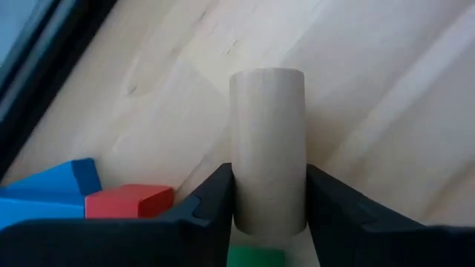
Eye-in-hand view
Would you mind estimating how wide the cylinder near (x=268, y=89) is, in meters?
0.027
Longest side of the cylinder near (x=268, y=89) — how long, in meters?
0.059
In terms of distance to the camera, which is greater: the cylinder near (x=268, y=89) or the green block near (x=245, y=256)?
green block
